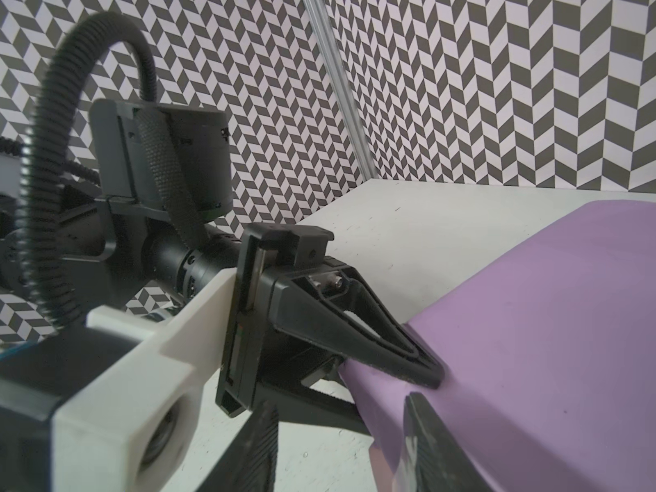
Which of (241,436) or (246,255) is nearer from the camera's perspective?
(241,436)

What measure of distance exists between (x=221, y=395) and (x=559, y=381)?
14.5 centimetres

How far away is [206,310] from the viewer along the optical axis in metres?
0.111

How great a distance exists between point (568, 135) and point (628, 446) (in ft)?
1.218

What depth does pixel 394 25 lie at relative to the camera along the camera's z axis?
47.2cm

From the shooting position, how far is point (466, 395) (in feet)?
0.396

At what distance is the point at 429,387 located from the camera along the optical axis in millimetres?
126

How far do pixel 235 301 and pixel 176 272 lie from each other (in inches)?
1.93

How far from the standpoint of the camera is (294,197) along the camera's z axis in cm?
73.0

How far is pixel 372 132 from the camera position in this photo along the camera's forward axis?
25.98 inches

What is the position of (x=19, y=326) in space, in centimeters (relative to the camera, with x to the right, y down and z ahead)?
(-61.0, 14.8, 50.4)

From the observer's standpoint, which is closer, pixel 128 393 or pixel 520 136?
pixel 128 393

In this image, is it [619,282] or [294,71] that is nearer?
[619,282]

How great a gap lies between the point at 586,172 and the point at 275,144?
0.567 m

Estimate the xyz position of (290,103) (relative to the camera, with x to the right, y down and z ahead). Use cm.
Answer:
(-9.4, -32.4, 66.6)

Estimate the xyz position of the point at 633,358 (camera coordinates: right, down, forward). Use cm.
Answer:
(11.4, 4.0, 11.1)

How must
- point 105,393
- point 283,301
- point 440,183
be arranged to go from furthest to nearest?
point 440,183 → point 283,301 → point 105,393

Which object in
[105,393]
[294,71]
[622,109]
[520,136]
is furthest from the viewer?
[294,71]

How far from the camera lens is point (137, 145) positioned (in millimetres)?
138

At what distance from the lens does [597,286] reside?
14.1 centimetres

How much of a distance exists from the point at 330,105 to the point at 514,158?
17.77 inches

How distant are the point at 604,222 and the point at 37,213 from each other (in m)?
0.275

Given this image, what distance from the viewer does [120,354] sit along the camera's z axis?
8.0 cm
